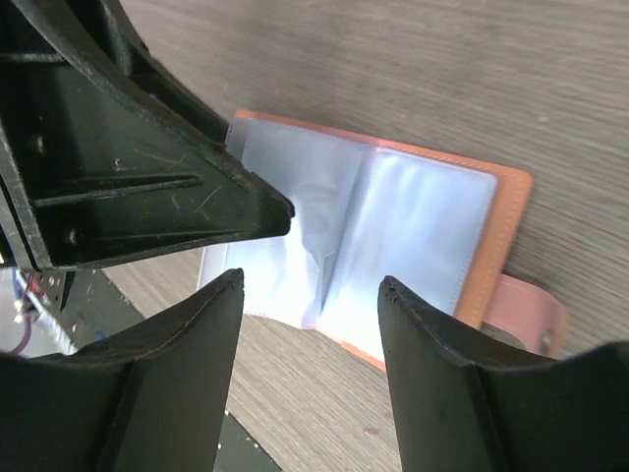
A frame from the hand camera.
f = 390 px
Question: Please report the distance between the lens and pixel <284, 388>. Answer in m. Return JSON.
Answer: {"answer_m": 0.227}

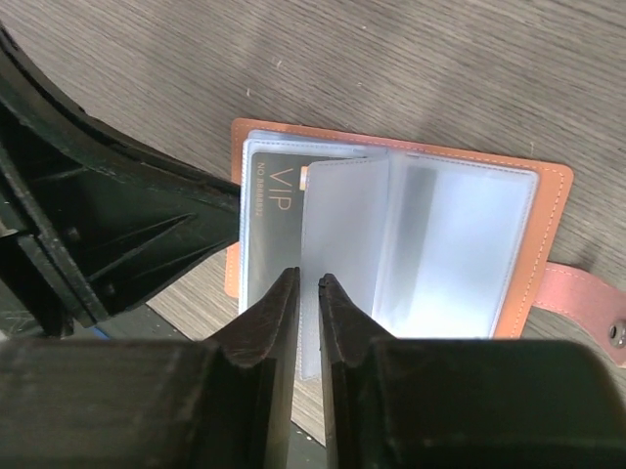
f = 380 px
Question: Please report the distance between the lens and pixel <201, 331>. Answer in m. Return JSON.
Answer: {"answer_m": 0.266}

